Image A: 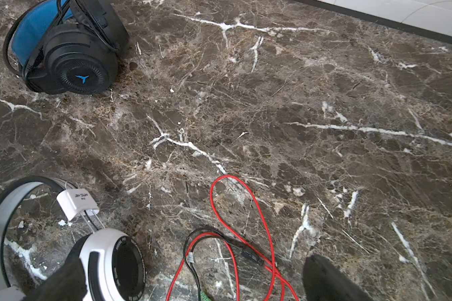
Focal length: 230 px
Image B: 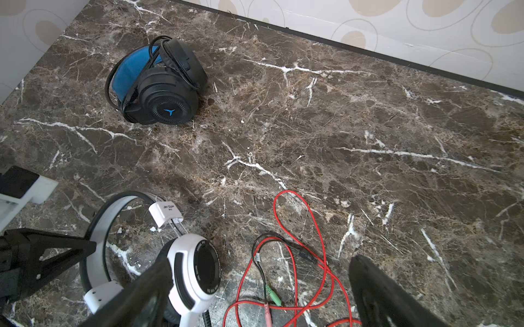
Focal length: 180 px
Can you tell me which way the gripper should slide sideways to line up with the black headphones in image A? left
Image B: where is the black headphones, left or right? left
